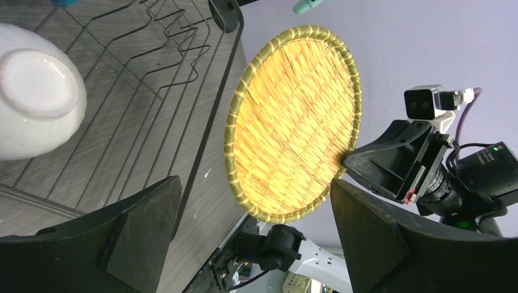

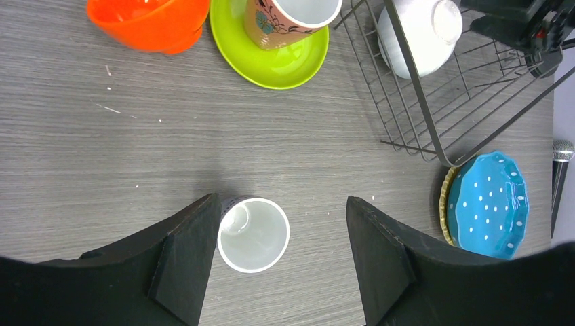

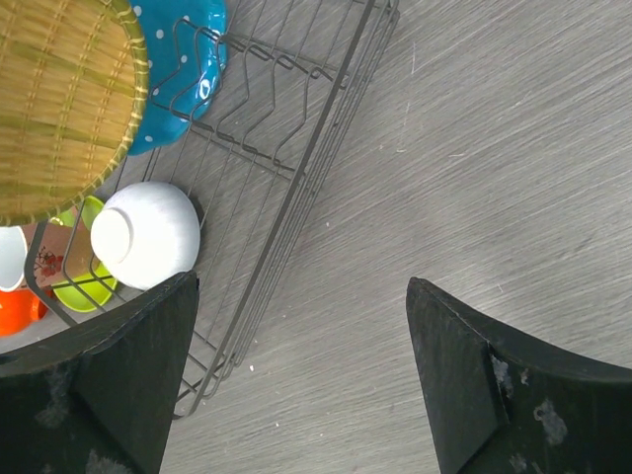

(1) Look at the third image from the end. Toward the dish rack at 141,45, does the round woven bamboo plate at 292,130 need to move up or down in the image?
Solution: up
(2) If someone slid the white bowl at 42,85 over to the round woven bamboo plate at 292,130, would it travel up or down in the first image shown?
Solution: down
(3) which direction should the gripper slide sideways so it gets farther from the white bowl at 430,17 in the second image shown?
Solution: left
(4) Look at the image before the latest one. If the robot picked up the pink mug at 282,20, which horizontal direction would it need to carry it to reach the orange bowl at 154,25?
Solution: left
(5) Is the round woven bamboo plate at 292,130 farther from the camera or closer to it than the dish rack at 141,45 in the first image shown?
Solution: closer
